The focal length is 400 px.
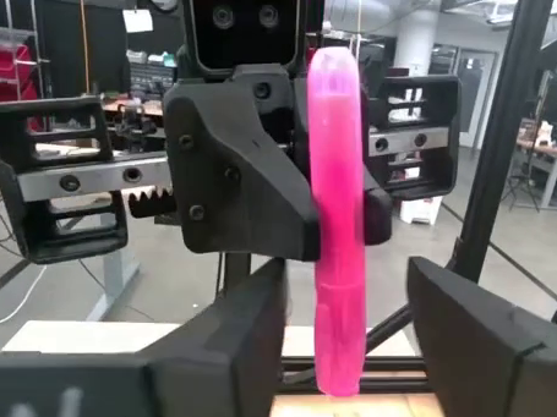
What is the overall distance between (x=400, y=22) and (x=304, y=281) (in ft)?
12.345

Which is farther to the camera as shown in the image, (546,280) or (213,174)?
(546,280)

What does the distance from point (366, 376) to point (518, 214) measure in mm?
4810

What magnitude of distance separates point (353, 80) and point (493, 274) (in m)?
3.486

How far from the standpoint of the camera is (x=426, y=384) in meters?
0.687

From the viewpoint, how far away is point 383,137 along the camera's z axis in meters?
0.172

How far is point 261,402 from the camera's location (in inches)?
3.05

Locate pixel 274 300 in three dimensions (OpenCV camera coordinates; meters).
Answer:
(-0.001, 0.019, 0.084)

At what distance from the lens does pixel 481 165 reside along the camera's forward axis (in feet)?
1.800

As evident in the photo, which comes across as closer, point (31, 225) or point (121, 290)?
point (31, 225)

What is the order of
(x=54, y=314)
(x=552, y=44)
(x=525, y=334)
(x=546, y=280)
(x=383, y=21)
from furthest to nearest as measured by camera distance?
(x=383, y=21), (x=552, y=44), (x=546, y=280), (x=54, y=314), (x=525, y=334)

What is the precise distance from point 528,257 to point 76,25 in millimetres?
4924

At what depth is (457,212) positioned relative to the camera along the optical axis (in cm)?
421.2

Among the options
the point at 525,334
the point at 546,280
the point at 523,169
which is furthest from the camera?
the point at 523,169

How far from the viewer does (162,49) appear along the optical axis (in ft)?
14.719

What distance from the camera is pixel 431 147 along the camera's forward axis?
0.182m

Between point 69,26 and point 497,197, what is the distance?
15.291 ft

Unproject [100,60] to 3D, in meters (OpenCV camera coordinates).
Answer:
(-1.842, -1.549, 4.298)

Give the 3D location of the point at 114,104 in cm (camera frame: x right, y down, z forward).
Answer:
(-153.5, -98.2, 387.5)

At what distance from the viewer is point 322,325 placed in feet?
0.307

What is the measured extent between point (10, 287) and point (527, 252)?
4.040 m

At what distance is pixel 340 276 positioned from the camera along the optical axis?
9.0 cm
